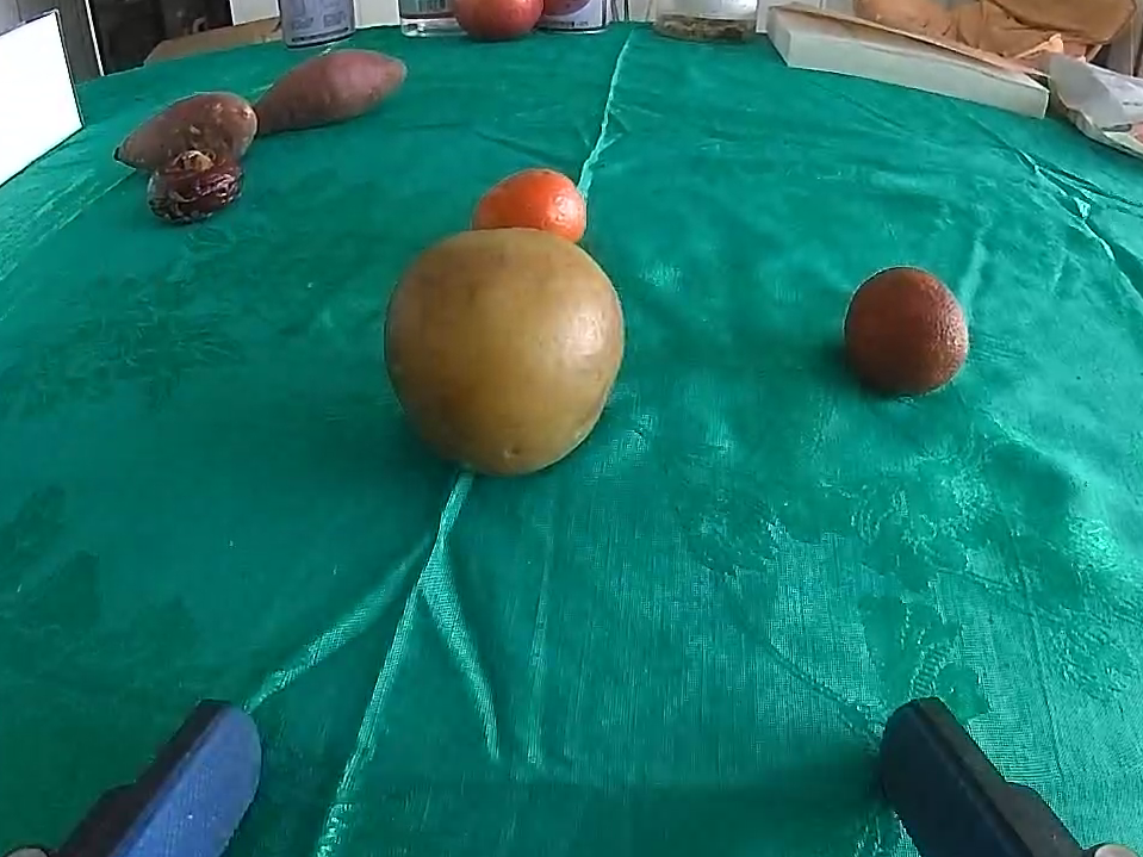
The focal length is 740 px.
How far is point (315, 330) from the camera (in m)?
0.191
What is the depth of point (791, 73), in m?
0.406
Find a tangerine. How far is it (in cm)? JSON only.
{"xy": [533, 203], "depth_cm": 19.8}
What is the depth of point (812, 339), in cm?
18.7
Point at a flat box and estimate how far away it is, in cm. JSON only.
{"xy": [900, 57], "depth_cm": 40.2}
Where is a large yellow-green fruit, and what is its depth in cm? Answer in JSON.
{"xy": [503, 348], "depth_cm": 12.4}
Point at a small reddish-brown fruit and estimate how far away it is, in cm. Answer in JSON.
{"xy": [904, 329], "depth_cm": 15.7}
